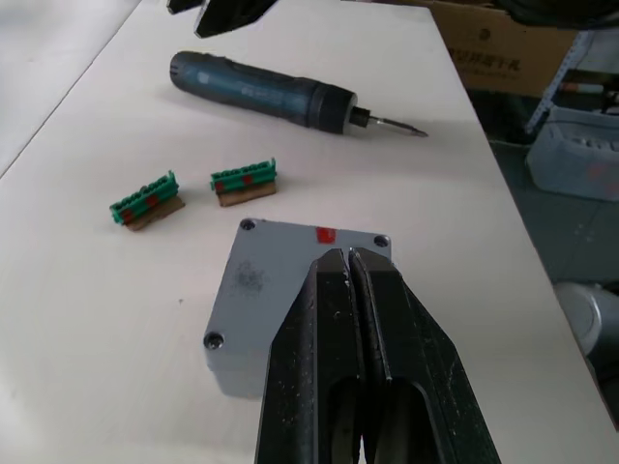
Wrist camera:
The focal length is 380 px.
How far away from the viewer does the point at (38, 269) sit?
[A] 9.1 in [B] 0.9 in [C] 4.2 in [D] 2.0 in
[A] 9.1 in
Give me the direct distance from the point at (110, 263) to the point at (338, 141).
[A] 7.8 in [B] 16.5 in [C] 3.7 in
[A] 7.8 in
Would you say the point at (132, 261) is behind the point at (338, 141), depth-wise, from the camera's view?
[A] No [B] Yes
[A] No
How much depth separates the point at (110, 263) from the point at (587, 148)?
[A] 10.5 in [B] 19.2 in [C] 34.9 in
[C] 34.9 in
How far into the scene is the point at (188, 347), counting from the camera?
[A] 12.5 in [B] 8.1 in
[B] 8.1 in
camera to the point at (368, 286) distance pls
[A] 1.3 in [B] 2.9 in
[B] 2.9 in
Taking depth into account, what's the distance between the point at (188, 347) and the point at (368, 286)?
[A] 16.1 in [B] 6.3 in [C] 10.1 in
[B] 6.3 in
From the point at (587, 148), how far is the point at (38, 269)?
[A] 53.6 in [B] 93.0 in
[A] 53.6 in
